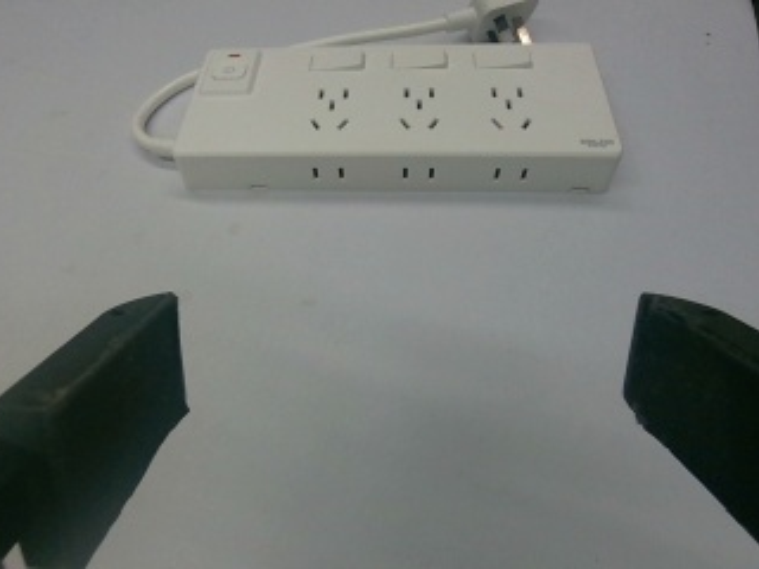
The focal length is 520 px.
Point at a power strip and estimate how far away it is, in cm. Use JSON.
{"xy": [383, 117], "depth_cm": 25.4}
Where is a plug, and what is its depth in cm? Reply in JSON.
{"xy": [494, 32], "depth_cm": 30.8}
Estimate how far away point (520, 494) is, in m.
0.179
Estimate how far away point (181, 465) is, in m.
0.191
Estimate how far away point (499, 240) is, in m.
0.239
